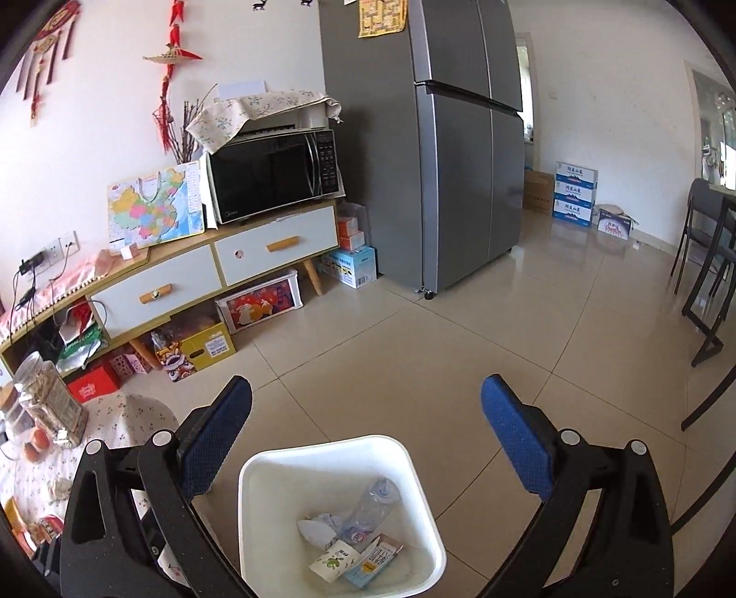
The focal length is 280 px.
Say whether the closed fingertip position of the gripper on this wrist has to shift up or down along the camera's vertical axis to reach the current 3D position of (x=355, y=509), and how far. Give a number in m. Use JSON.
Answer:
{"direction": "down", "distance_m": 0.308}

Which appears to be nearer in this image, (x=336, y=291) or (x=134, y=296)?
(x=134, y=296)

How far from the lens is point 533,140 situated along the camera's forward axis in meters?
2.24

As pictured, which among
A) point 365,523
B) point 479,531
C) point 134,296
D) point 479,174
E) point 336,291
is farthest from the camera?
point 336,291

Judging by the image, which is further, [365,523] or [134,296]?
[134,296]

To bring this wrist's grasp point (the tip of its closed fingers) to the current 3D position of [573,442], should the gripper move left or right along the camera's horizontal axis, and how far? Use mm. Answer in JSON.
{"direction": "right", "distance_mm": 59}

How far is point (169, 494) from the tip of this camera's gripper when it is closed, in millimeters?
100

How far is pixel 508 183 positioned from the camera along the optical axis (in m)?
1.18

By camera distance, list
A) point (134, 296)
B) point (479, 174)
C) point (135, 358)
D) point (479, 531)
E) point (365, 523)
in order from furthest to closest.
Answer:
1. point (479, 174)
2. point (135, 358)
3. point (134, 296)
4. point (479, 531)
5. point (365, 523)

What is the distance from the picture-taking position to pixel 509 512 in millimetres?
399

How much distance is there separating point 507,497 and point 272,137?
114.0 centimetres

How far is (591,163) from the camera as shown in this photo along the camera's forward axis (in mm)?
1847

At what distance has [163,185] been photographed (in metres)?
0.77

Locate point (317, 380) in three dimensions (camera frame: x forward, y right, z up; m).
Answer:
(0.790, -0.148, -0.231)

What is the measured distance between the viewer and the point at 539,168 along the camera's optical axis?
7.645ft

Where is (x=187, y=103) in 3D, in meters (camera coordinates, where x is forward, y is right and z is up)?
(0.705, -0.680, 0.738)

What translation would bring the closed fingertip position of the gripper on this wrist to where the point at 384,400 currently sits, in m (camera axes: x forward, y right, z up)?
(0.582, 0.041, -0.225)

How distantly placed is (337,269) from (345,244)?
0.14 m

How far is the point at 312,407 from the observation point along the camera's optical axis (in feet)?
2.31

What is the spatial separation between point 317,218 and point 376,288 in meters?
0.40

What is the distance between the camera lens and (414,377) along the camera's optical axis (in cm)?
77.0

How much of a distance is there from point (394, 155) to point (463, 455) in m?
0.96

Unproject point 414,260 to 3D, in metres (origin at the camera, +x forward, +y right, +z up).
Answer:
(1.079, 0.178, 0.153)

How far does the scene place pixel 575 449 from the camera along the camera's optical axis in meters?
0.06

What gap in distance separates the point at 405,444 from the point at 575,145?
2.99m

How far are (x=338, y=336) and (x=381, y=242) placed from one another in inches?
18.14

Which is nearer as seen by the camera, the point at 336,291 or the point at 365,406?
the point at 365,406
